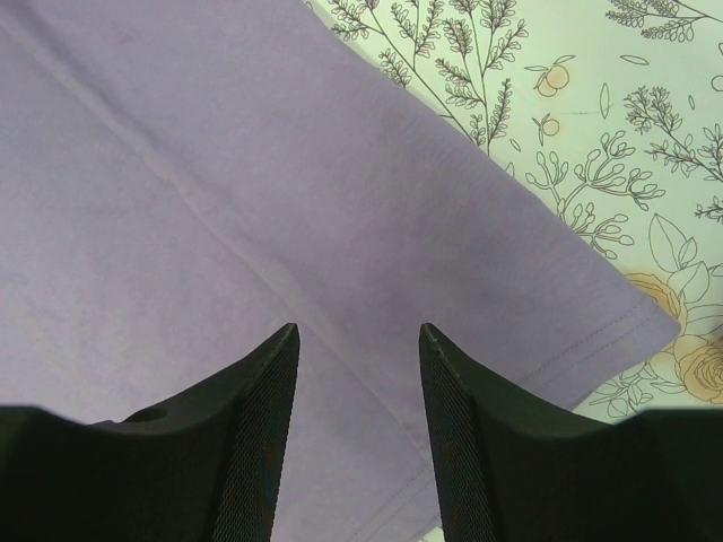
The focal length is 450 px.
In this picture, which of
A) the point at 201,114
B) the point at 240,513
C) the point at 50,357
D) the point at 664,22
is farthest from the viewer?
the point at 50,357

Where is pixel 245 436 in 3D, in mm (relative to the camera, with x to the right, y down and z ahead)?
(-21, 30, 82)

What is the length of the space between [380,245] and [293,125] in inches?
2.77

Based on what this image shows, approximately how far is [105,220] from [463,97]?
0.638ft

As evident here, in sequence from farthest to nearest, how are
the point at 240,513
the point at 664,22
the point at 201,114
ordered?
1. the point at 201,114
2. the point at 664,22
3. the point at 240,513

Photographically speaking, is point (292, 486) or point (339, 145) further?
point (292, 486)

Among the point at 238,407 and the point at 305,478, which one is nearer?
the point at 238,407

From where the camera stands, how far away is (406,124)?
199 mm

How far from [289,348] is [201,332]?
12.6cm

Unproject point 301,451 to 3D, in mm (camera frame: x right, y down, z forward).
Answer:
(-32, 92, 233)

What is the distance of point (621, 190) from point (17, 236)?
31.4 centimetres

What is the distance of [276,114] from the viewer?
211mm

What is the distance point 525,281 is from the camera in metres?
0.20

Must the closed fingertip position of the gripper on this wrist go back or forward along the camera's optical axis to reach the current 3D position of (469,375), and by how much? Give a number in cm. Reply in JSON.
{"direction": "back", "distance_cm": 5.2}

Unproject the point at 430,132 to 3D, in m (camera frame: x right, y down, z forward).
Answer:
(0.031, -0.064, 0.197)

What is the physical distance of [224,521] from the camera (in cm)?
7.2

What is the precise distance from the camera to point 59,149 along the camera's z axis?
0.24 meters

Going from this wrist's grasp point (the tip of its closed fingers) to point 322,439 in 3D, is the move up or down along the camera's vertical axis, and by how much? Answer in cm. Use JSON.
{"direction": "down", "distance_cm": 6.6}

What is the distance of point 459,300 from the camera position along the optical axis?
0.20 metres

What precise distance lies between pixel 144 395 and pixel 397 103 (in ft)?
0.68

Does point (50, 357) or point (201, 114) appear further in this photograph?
point (50, 357)

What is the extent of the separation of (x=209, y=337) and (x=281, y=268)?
5.6cm

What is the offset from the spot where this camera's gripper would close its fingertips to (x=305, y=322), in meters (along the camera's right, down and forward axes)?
(-0.027, 0.004, 0.073)

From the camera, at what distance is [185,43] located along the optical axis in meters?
0.21

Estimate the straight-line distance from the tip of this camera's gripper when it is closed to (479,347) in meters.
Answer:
0.08

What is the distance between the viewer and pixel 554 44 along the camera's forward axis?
0.18 metres

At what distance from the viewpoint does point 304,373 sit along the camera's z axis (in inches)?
8.91
